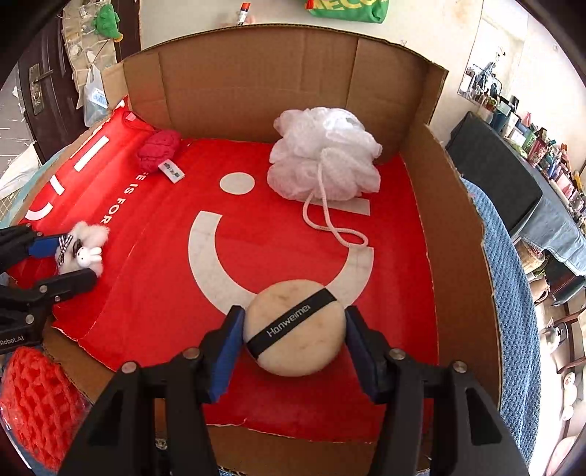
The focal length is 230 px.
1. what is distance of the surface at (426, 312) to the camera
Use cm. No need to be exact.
11 centimeters
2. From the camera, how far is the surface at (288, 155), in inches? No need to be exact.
6 inches
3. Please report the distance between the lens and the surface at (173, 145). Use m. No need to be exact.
0.20 meters
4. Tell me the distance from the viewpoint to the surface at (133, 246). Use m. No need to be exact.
0.14 meters
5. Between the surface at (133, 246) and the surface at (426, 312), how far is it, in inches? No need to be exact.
8 inches
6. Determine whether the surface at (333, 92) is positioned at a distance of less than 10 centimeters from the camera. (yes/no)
no
